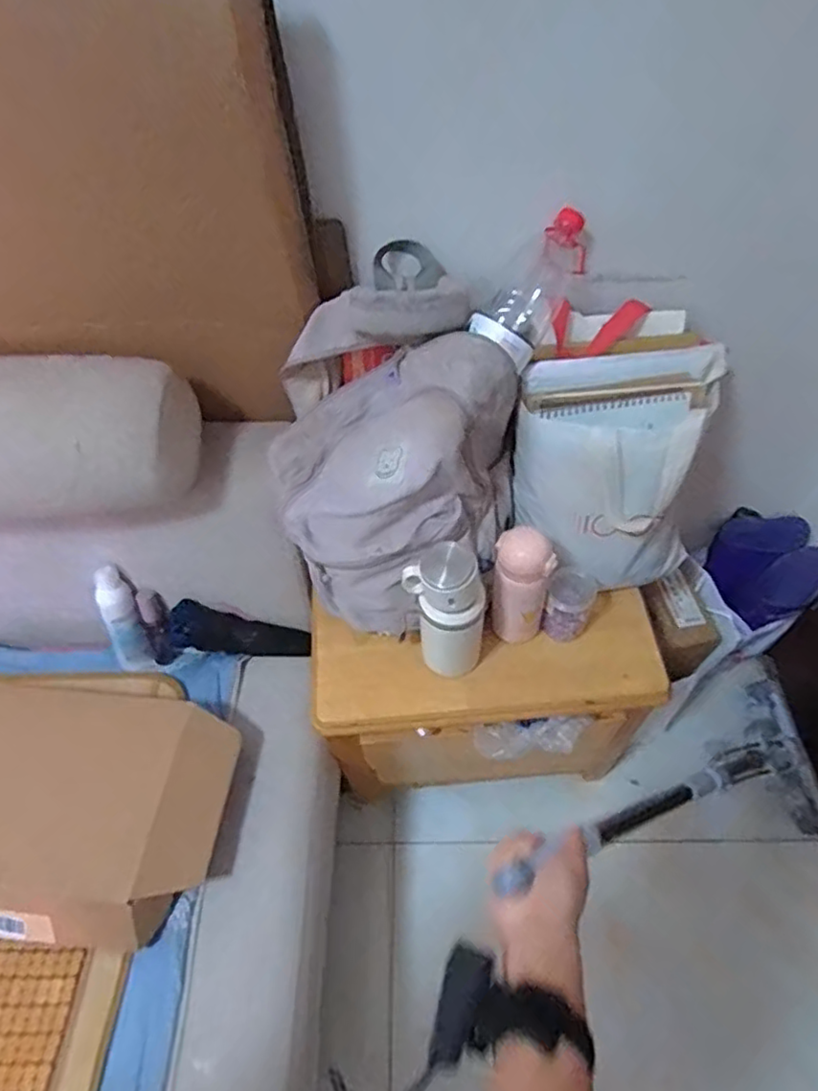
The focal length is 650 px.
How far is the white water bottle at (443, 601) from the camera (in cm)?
81.2
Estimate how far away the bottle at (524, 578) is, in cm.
83.9
